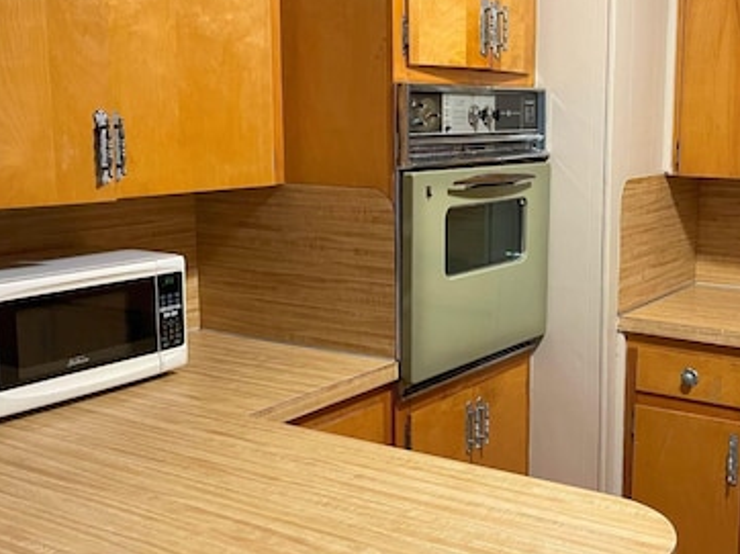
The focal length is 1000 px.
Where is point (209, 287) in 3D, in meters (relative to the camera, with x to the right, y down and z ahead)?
(-0.41, 0.03, 2.64)

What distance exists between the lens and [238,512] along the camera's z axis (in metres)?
1.46

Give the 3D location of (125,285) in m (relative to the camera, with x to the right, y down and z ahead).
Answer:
(-0.50, 0.02, 2.10)

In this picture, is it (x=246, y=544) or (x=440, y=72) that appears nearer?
(x=246, y=544)

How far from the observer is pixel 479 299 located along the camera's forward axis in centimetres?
247

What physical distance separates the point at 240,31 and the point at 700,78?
1.35 metres

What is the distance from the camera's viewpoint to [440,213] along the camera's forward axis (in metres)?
2.30

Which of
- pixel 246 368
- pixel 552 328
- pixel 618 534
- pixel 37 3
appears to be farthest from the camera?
pixel 552 328

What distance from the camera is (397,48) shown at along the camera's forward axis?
7.24ft

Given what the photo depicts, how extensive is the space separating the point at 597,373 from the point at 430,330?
642 mm

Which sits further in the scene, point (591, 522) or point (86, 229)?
point (86, 229)

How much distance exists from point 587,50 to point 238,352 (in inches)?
47.3

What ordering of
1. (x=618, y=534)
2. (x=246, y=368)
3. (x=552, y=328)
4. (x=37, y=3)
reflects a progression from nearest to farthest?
(x=618, y=534) → (x=37, y=3) → (x=246, y=368) → (x=552, y=328)

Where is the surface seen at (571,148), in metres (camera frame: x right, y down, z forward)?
(0.55, -0.35, 2.66)

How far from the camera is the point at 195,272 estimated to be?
2649mm

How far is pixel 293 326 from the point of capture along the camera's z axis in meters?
2.49

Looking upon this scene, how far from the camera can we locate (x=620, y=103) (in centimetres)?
262

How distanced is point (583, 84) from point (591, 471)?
107 centimetres

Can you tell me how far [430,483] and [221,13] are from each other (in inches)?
47.0

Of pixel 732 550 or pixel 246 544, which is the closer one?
pixel 246 544

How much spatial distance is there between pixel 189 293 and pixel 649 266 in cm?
131

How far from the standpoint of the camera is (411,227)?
88.1 inches

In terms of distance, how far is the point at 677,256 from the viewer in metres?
3.07
